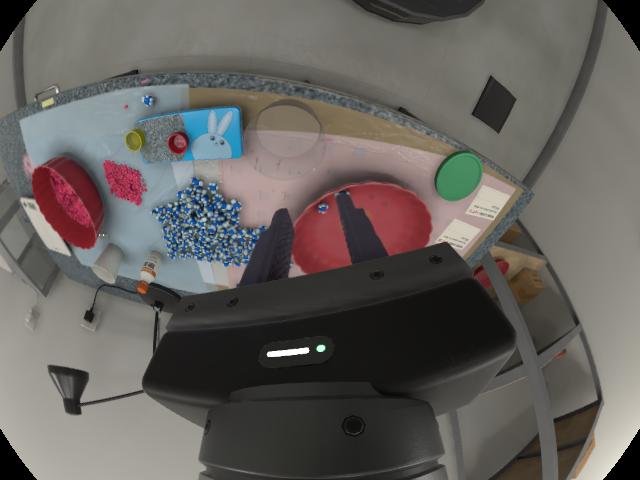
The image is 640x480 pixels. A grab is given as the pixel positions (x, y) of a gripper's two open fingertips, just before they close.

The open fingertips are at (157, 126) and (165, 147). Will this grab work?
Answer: No

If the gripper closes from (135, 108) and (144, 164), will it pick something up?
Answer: No

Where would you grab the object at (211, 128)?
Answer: [[178, 102], [188, 163]]

